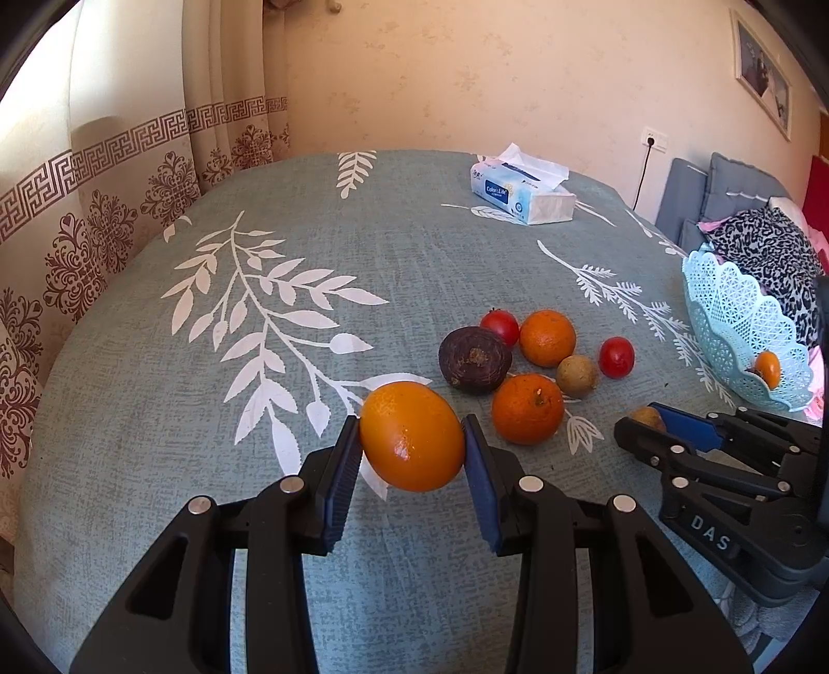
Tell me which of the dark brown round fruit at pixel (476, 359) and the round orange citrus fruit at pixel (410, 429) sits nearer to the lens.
the round orange citrus fruit
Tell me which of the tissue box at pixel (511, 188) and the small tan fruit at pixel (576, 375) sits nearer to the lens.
the small tan fruit
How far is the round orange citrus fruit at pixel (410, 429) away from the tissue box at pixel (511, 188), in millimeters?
approximately 348mm
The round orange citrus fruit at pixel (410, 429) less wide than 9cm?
yes
